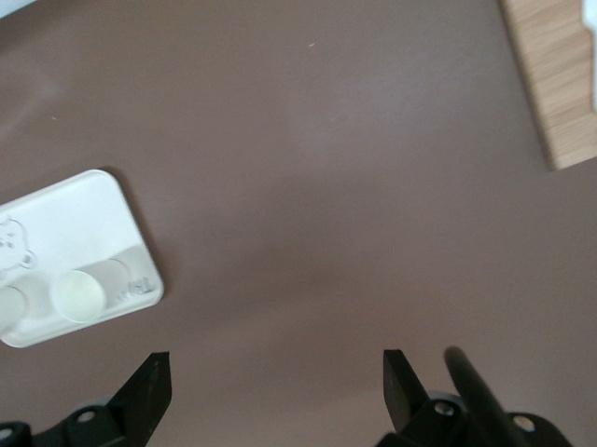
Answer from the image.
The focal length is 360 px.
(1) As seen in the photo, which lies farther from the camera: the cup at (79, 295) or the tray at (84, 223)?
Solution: The tray
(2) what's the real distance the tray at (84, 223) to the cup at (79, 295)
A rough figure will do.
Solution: Approximately 0.13 meters
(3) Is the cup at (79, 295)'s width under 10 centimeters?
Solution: Yes
